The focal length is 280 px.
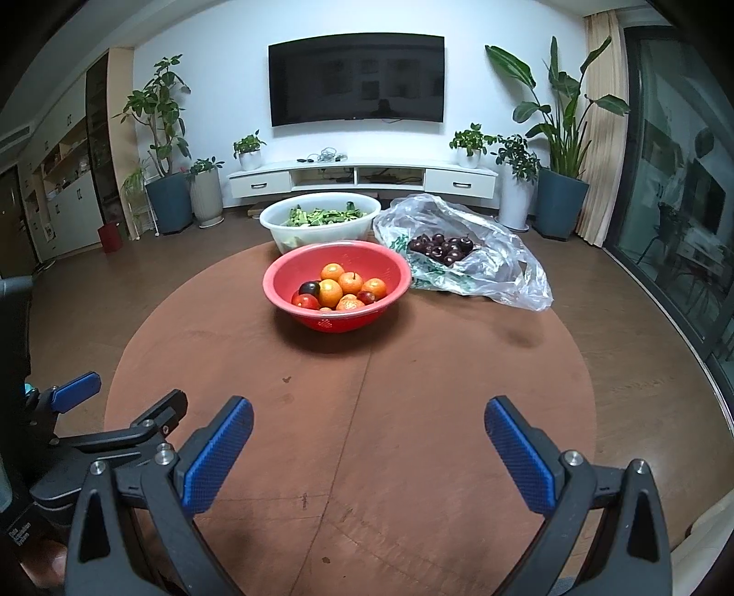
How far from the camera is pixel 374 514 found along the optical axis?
7.44 inches

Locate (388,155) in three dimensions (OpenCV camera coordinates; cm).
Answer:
(18.6, -149.2, 229.1)

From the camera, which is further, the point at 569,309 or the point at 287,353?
the point at 569,309

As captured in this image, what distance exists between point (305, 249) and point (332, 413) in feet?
0.849

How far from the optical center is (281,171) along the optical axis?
1983 millimetres

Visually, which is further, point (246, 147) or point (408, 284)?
point (246, 147)

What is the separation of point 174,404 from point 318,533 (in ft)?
0.488

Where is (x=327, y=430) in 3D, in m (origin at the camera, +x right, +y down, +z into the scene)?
(-0.040, 0.110, 0.257)

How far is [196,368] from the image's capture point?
311mm

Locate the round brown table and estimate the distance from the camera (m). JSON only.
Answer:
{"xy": [413, 390], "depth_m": 0.296}

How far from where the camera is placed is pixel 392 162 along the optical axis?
211.8cm

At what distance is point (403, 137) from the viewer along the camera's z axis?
2.182 metres

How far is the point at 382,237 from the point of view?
44.5 cm

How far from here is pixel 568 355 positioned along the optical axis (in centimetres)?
33.0

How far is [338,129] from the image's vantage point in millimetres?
2116

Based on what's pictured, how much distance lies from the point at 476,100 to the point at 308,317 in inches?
109.84

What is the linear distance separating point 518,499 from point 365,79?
2757 millimetres

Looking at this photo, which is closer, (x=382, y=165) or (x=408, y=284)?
(x=408, y=284)

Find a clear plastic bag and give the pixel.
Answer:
(505, 262)

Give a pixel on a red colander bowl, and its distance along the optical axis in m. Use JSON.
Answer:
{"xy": [321, 321], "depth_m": 0.324}
